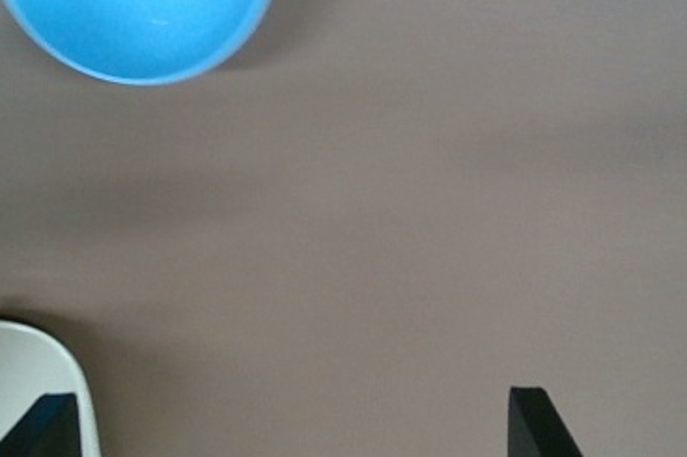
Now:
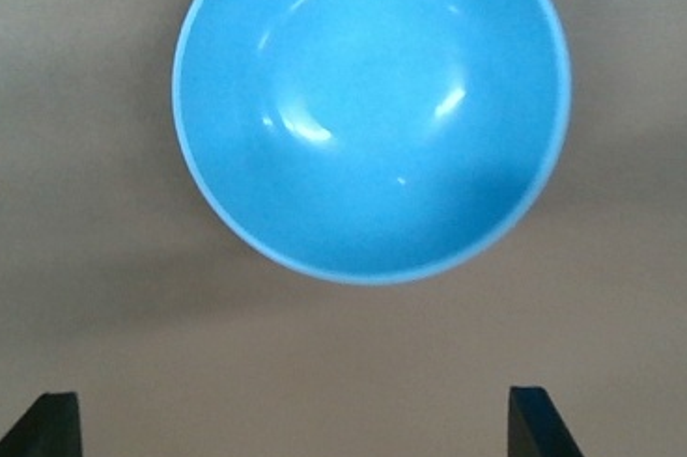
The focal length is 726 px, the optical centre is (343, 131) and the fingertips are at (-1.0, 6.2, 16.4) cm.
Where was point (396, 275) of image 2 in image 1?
[168, 77]
